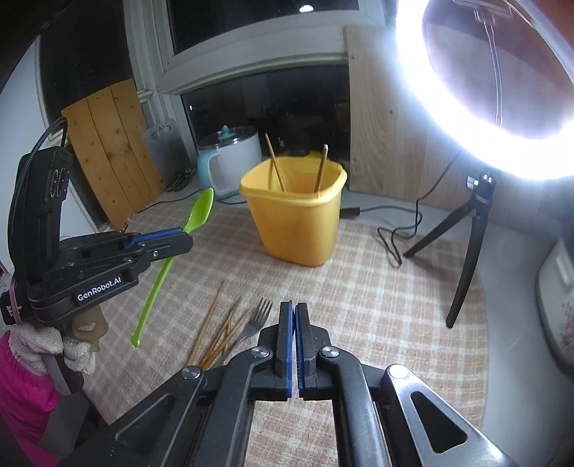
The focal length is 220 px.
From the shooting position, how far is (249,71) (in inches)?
17.92

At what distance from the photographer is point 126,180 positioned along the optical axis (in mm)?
529

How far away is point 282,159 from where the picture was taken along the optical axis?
34.7 cm

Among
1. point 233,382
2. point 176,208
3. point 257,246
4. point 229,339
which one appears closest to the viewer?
point 233,382

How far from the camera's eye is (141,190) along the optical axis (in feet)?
1.936

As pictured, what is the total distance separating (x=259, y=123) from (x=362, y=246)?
0.499m

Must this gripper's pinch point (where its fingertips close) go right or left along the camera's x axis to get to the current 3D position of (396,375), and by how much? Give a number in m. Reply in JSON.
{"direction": "right", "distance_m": 0.036}

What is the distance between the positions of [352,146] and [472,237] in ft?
1.107

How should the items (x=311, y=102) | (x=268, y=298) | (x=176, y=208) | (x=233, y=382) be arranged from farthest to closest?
1. (x=176, y=208)
2. (x=311, y=102)
3. (x=268, y=298)
4. (x=233, y=382)

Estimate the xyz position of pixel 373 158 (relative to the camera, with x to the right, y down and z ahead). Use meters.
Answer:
(0.190, -0.205, 0.443)

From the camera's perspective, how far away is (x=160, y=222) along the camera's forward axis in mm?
526

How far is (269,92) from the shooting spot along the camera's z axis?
51.5cm

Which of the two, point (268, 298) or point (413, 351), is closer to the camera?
point (413, 351)

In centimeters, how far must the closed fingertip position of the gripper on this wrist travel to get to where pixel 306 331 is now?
3.6

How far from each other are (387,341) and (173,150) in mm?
843

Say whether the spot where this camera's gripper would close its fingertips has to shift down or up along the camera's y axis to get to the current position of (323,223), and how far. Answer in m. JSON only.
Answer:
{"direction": "up", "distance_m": 0.071}

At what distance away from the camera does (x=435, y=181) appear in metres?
0.405

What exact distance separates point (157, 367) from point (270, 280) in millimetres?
232

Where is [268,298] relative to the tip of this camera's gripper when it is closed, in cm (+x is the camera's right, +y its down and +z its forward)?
(-3.2, 3.7, 19.8)

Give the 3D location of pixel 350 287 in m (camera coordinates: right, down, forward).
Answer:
(0.093, 0.058, 0.322)

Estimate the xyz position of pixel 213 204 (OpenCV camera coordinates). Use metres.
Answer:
(-0.197, -0.116, 0.545)

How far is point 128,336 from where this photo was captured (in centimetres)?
29.0

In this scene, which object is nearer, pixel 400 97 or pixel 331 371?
pixel 331 371

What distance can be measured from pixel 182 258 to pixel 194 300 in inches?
4.59

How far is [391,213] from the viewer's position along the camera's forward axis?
441 mm

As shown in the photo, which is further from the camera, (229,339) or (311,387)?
(229,339)

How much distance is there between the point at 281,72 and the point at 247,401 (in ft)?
2.173
